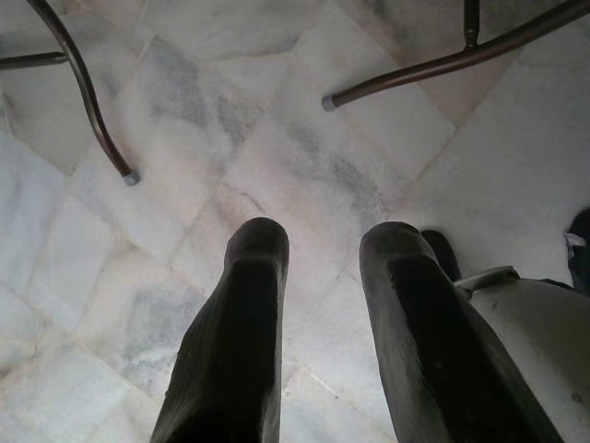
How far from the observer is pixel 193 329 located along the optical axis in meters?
0.100

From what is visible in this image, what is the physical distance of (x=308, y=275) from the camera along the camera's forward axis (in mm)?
640

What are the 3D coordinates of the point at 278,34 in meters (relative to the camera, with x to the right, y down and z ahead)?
(-0.030, -0.313, 0.627)

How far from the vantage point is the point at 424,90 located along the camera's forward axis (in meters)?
0.589

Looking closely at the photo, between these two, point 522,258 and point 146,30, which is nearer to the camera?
point 522,258

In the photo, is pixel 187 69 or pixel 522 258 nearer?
pixel 522 258

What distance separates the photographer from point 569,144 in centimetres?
55.7

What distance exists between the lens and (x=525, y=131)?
22.31 inches

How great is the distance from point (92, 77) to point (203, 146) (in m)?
0.256

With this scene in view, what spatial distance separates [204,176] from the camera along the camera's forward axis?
0.664 meters

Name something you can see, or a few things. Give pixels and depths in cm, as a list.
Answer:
- floor (276, 138): 63.7 cm

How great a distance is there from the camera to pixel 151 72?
67.2 centimetres

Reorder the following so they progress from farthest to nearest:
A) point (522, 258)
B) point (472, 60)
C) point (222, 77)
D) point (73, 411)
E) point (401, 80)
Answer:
point (73, 411) → point (222, 77) → point (522, 258) → point (401, 80) → point (472, 60)

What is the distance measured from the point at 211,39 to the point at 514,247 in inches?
23.87

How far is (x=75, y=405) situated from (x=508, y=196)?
886 mm

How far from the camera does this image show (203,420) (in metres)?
0.074

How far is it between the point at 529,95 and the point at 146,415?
0.865 meters

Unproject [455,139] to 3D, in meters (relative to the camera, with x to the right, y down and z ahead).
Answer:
(0.249, -0.128, 0.585)
